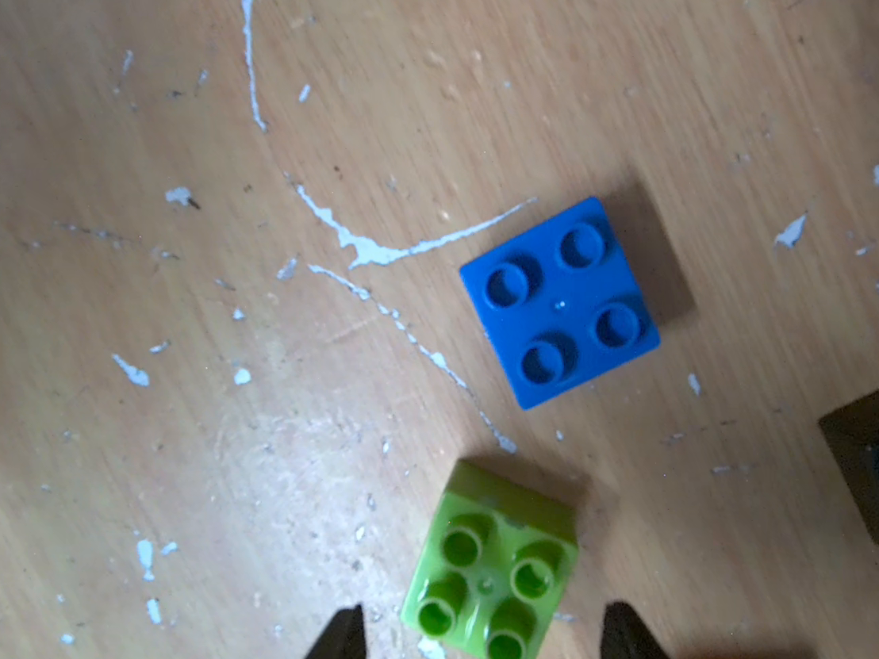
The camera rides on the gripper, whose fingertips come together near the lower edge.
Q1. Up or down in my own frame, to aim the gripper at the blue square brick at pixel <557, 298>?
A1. Go up.

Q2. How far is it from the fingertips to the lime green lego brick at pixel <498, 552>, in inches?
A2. approx 0.9 in

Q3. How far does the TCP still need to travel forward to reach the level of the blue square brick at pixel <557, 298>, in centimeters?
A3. About 3.7 cm.

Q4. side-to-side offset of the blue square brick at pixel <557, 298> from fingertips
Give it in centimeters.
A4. Looks like 1.7 cm right.

